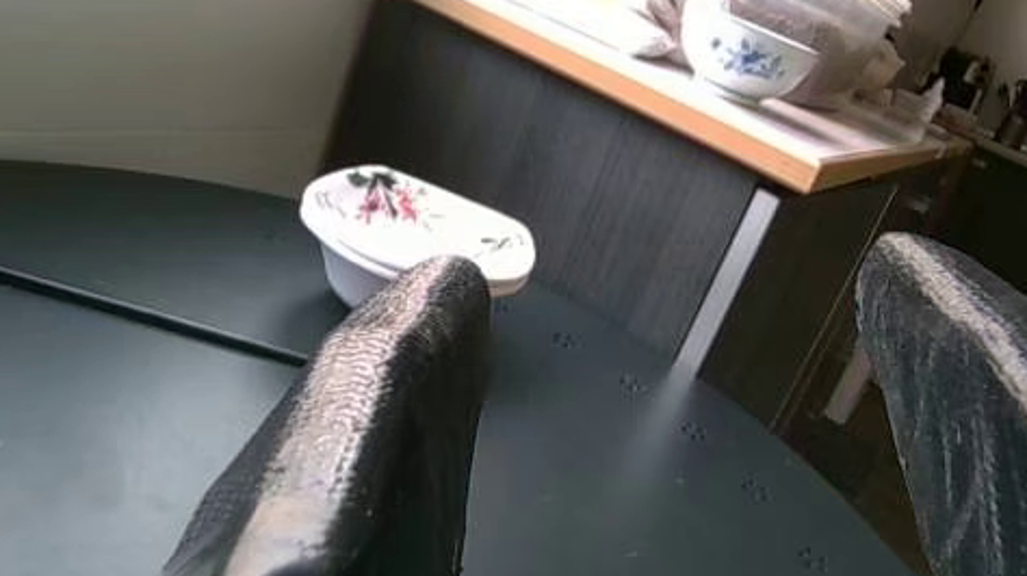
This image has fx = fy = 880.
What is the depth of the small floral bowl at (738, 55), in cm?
71.8
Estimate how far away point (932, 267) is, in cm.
8.7
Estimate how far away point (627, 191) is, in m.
0.674
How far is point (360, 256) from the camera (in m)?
0.457
